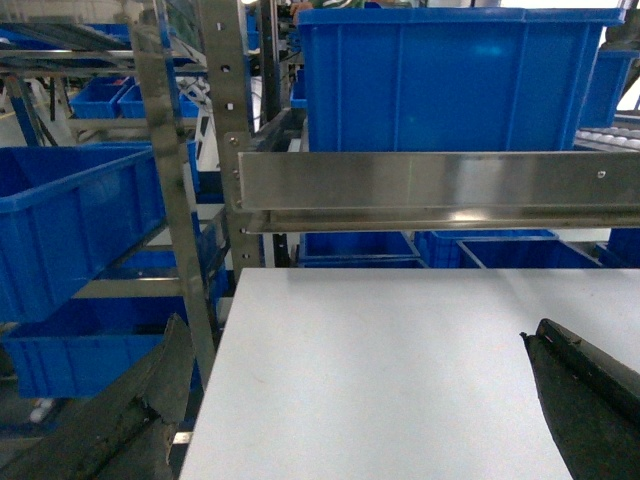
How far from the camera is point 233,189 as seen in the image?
2.040 ft

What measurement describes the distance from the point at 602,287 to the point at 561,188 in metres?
0.17

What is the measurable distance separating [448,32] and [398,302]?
31.9 cm

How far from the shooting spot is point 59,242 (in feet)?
1.84

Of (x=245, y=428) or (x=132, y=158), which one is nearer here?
(x=245, y=428)

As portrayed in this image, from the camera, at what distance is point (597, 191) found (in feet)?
1.66

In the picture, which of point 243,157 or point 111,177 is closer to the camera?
point 243,157

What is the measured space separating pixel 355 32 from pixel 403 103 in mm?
92

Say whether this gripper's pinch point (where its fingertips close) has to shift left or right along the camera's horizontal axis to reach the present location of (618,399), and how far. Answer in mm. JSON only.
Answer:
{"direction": "right", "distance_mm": 45}

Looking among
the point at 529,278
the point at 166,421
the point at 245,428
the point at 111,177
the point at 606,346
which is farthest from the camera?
the point at 111,177

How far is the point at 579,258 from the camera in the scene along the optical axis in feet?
3.87

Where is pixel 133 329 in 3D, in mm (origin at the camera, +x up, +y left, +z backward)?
(-236, 574, -1188)

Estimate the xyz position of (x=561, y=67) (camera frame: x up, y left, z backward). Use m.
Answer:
(0.204, -0.261, -0.450)

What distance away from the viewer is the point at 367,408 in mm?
387

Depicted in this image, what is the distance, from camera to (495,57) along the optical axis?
17.37 inches

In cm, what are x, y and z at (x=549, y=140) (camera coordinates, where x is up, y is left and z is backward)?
(13.2, -26.6, -48.6)

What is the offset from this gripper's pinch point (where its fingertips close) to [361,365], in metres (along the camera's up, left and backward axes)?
(-0.102, -0.026, -0.334)

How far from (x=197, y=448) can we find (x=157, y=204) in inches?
26.29

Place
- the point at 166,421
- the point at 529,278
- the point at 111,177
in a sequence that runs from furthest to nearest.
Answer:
the point at 111,177, the point at 529,278, the point at 166,421

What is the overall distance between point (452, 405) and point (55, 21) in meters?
0.61

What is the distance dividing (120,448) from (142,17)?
55.1 cm

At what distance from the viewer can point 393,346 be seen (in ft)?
1.50

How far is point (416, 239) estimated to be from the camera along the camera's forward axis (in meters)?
1.48

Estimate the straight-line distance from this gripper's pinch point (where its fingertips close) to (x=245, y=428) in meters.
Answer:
0.32

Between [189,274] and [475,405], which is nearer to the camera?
[475,405]

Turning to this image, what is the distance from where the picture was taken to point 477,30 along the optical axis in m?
0.43

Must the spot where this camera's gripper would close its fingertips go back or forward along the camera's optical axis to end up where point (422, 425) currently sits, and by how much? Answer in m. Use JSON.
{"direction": "forward", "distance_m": 0.271}
